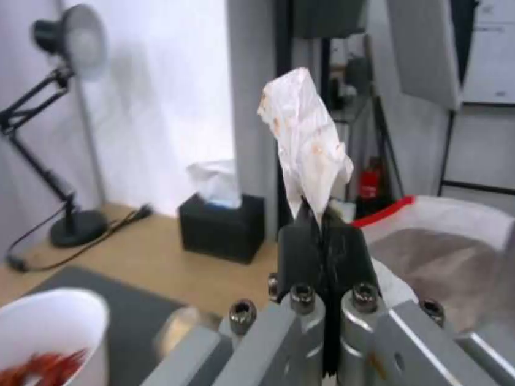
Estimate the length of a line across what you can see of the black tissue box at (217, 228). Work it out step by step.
Real size ≈ 22.3 cm
Edges: (180, 228), (264, 229)
Size in pixels = √((264 - 180)² + (229 - 228)²) = 84 px
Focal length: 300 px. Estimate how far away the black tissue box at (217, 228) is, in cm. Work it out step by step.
Distance from the camera = focal length · real size / size in pixels = 300 · 22.3 / 84 = 79.6 cm
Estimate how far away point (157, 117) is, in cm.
87.6
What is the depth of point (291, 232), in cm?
12.0
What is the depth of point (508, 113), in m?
2.593
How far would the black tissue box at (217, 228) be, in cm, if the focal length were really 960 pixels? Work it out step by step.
Distance from the camera = focal length · real size / size in pixels = 960 · 22.3 / 84 = 254.9 cm
